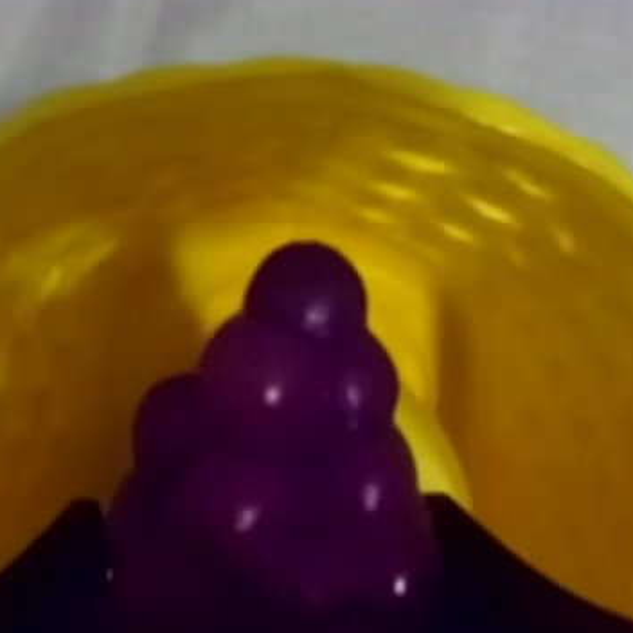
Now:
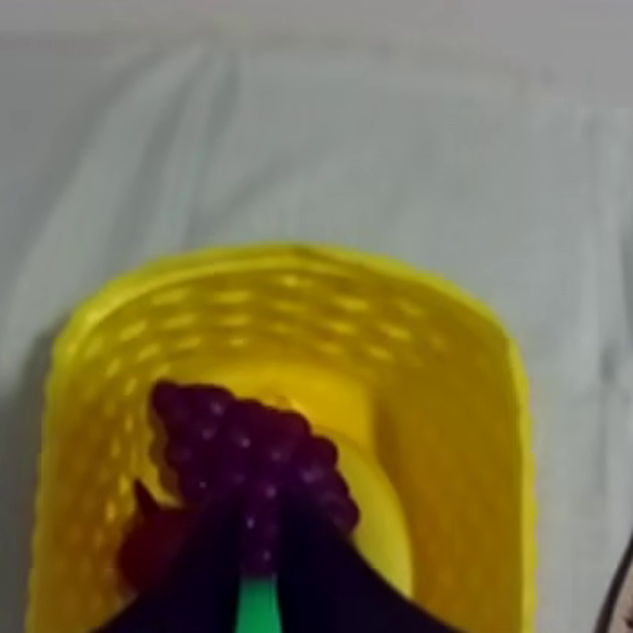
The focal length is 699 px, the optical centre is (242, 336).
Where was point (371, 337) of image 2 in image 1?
[449, 211]
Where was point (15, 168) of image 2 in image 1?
out of view
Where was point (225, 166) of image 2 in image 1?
out of view
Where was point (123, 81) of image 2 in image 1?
out of view
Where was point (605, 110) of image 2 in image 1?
out of view
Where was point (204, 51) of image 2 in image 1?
out of view
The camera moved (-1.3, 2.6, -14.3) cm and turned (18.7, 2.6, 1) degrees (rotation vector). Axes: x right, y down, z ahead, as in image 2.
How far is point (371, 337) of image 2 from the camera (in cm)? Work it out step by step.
Match in image 1: (449, 211)
Lens distortion: too large to triangulate
Estimated depth ~ 33.2 cm
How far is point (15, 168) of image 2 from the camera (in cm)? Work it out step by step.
Match in image 1: out of view, so can't triangulate
Estimated depth ~ 45.0 cm
